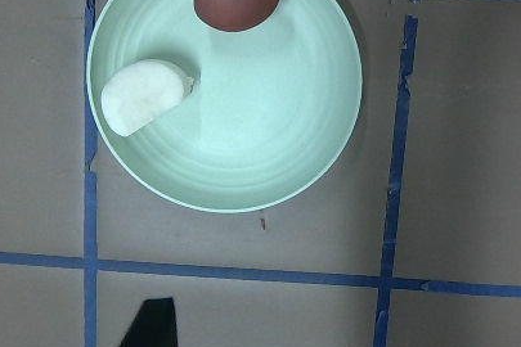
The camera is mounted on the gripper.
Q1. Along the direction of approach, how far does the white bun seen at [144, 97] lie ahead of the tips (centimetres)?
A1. 26

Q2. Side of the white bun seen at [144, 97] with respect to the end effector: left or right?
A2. left

